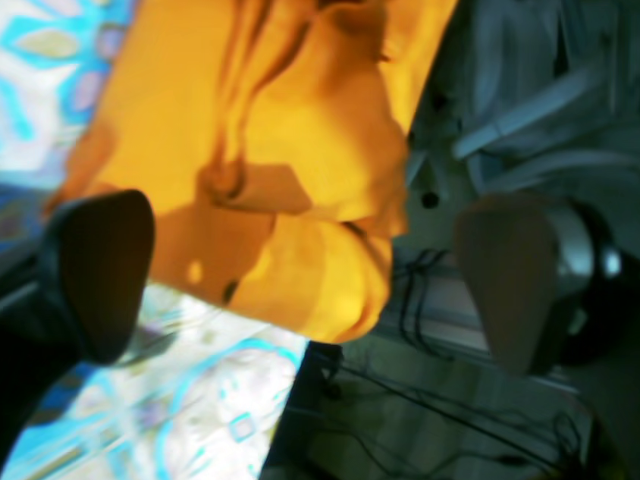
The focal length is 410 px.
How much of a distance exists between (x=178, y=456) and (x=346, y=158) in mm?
149

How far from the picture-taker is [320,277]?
0.634ft

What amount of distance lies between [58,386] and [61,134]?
8.8cm

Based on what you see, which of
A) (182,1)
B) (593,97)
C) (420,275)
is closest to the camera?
(182,1)

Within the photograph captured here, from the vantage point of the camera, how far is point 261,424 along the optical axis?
0.209m

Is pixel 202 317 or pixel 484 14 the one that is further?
pixel 484 14

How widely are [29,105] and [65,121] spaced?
0.036 feet

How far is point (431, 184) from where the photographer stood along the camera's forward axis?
1763 mm

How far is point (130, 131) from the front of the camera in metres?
0.122

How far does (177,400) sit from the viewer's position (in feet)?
0.586

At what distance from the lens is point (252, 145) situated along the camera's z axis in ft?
0.529

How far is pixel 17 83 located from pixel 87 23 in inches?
1.27

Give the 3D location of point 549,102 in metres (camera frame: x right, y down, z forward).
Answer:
(0.544, -0.326, 0.970)

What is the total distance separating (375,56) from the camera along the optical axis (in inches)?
7.64

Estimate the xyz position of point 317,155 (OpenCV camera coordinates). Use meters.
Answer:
(-0.001, -0.036, 0.173)

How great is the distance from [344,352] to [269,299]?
124.2cm

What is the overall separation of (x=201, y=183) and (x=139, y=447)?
111 mm

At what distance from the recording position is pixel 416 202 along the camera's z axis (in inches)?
67.95

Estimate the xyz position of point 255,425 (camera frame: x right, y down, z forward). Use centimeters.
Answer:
(-3.2, 9.3, 20.7)

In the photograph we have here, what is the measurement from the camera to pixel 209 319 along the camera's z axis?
18.9 cm

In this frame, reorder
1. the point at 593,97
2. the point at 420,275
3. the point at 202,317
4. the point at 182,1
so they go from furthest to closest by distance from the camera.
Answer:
the point at 593,97
the point at 420,275
the point at 202,317
the point at 182,1

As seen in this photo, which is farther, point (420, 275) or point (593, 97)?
point (593, 97)

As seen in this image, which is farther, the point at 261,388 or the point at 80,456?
the point at 261,388
